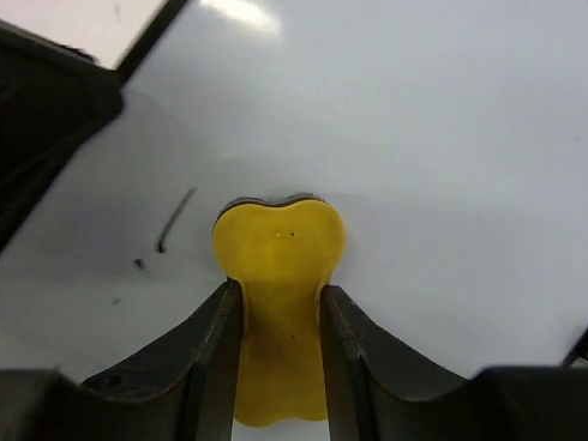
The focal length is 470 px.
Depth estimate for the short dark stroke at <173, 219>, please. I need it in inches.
6.1 inches, roughly.

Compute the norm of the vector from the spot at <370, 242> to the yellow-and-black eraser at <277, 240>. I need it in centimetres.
~4.9 centimetres

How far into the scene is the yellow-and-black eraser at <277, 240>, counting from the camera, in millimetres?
The depth is 137 millimetres.

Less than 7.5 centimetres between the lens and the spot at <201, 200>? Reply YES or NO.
NO

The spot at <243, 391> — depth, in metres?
Around 0.143 metres.

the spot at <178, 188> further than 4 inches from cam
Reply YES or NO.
YES

